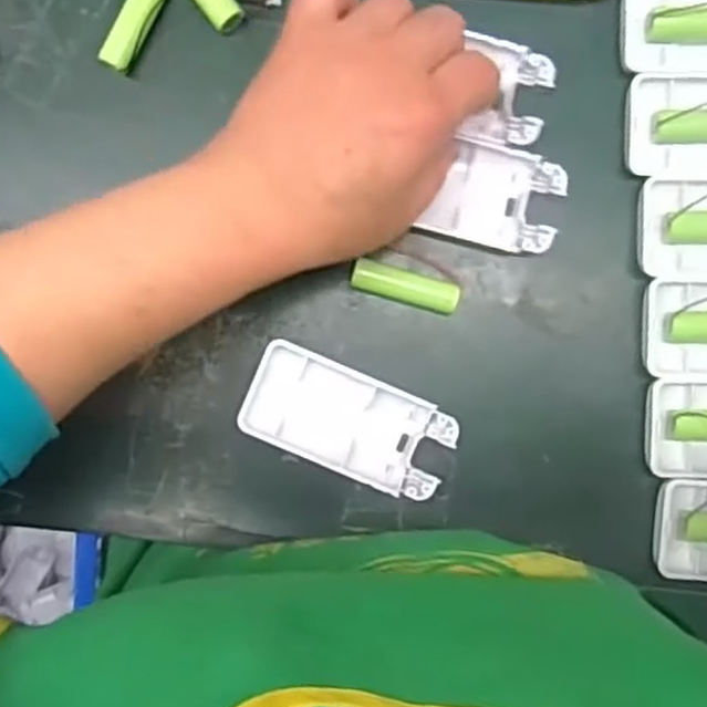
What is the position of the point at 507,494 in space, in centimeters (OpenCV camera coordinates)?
(7.3, 6.7, 39.5)

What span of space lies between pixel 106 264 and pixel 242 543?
159mm

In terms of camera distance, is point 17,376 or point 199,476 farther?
point 199,476

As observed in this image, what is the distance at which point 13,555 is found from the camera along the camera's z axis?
1051mm

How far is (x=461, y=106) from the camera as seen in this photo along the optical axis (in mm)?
322

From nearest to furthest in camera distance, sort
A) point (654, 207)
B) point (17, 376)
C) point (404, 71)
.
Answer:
1. point (17, 376)
2. point (404, 71)
3. point (654, 207)

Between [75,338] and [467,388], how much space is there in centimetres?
18.4

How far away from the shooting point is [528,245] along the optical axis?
377mm

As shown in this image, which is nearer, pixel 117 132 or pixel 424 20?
pixel 424 20

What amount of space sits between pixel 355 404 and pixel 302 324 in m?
0.04

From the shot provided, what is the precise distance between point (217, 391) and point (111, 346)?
0.313 feet

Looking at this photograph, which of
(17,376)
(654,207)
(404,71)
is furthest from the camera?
(654,207)

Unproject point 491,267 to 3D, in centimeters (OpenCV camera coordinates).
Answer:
(6.4, -4.0, 38.8)

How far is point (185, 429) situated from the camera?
39.2cm

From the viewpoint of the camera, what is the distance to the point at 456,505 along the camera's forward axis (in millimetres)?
394

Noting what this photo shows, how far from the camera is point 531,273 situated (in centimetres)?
38.9

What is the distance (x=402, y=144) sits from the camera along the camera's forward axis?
1.021 feet

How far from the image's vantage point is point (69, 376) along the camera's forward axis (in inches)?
11.90

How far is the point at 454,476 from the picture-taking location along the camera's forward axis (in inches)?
15.45

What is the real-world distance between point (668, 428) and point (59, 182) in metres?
0.30

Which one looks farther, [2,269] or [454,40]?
[454,40]

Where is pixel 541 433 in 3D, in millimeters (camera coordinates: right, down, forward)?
(88, 37, 389)

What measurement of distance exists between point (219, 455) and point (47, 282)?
133 mm
